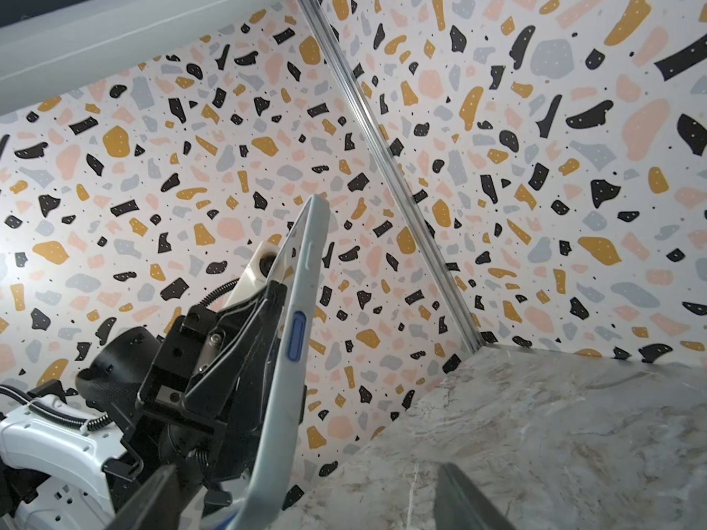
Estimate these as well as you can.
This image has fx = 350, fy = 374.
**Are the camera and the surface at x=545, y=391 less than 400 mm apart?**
Nope.

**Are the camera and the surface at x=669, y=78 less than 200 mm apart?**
Nope.

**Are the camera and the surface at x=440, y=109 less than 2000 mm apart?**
Yep.

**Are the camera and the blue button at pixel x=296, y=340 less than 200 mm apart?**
Yep.

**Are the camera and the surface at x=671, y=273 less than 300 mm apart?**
Nope.

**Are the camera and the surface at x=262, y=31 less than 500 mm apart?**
Nope.

